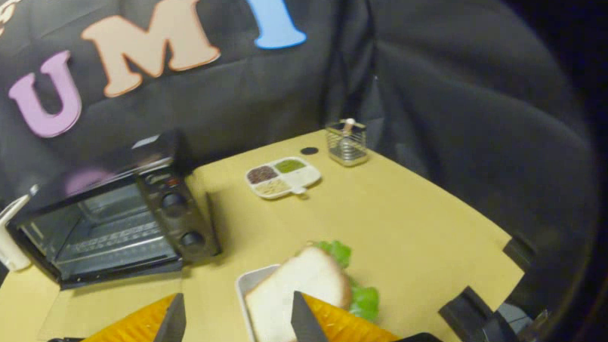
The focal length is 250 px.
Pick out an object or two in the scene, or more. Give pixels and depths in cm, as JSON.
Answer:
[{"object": "white-bread sandwich", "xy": [305, 277], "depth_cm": 20.0}]

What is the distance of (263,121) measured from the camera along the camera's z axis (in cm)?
74.9

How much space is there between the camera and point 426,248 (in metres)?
0.329

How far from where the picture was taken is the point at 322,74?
2.482 ft

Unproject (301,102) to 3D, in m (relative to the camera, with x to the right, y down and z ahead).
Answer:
(0.002, -0.253, 0.773)

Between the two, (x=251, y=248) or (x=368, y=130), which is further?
(x=368, y=130)

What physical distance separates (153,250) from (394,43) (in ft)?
3.168

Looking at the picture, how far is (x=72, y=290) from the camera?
9.98 inches

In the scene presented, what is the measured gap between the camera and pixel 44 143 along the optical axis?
1.544 ft

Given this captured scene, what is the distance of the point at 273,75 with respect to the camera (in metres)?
0.699

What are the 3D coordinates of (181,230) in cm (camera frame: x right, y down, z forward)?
(-15.8, 8.8, 28.5)

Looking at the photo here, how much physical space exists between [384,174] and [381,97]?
523mm

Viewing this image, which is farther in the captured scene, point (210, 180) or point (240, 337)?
point (210, 180)

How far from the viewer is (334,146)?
598mm

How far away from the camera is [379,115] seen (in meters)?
0.945

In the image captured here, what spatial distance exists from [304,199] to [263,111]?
0.395m

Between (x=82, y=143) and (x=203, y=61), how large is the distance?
0.479m

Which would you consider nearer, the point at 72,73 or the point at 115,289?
the point at 115,289
